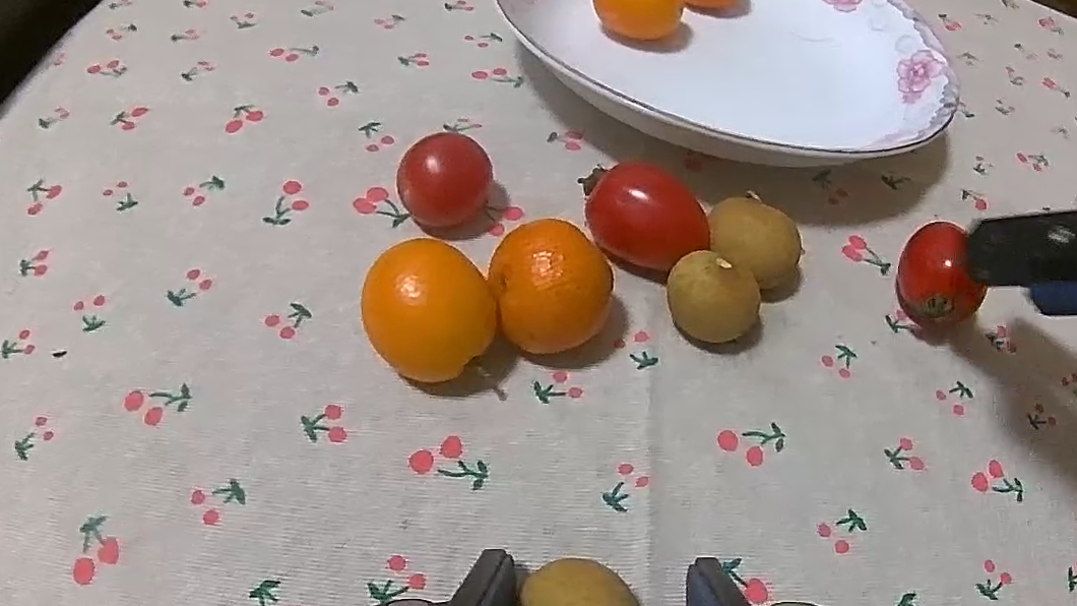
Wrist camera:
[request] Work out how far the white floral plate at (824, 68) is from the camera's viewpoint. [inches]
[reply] 11.7 inches
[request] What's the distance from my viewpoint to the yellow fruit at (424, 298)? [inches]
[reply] 7.0 inches
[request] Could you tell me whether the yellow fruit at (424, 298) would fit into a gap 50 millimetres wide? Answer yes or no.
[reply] Yes
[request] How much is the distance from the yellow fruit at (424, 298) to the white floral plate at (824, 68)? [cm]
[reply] 21.9 centimetres
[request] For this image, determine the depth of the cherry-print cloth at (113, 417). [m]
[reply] 0.174 metres
